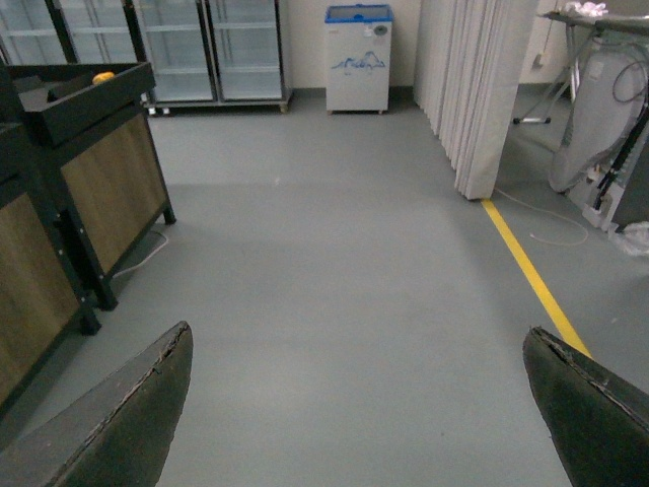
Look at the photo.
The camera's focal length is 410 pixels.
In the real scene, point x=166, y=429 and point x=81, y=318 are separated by 142.4 cm, point to point.
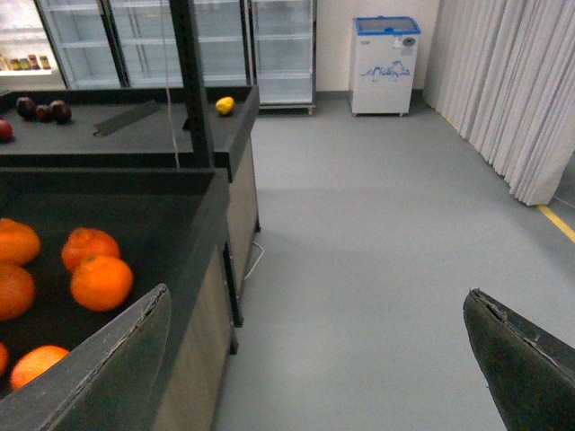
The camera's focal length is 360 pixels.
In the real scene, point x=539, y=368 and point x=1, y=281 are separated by 74.4 cm, point to point.
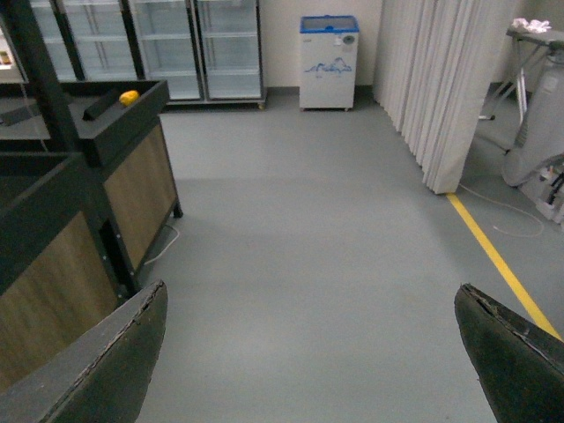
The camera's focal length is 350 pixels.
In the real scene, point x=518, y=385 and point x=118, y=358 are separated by 8.8 cm, point to point.
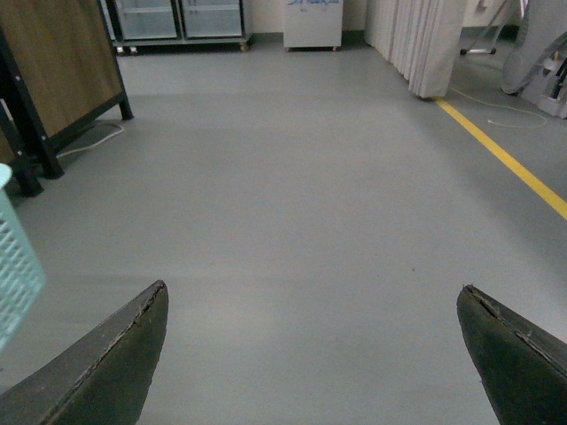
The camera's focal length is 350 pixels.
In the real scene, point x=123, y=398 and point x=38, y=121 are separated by 154.1 cm, point to point.
